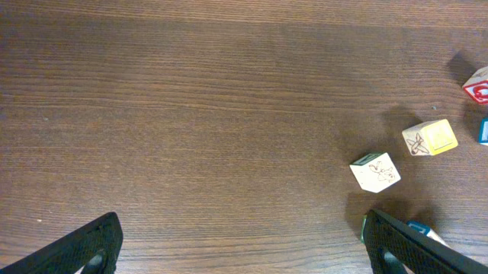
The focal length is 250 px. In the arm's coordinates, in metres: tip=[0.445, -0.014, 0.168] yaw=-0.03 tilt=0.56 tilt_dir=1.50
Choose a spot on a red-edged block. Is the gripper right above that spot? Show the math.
Red-edged block: at (475, 87)
Going straight down, the gripper lands at: (239, 185)
Error right in the image ≈ 0.263 m
Error up in the image ≈ 0.111 m
Image right, in the arm's axes = (cos(yaw), sin(yaw)) = (cos(-0.03), sin(-0.03)) = (1.000, -0.030)
Image up, in the arm's axes = (-sin(yaw), cos(yaw)) = (0.030, 1.000)
Move = error right × image right + error up × image up = 0.263 × (1.000, -0.030) + 0.111 × (0.030, 1.000) = (0.266, 0.103) m
Goal = tip + move = (0.445, -0.014) + (0.266, 0.103) = (0.711, 0.089) m
Length of the move = √(0.266² + 0.103²) = 0.285 m
Lined up (within 0.02 m)? 0.285 ≥ 0.02, so no
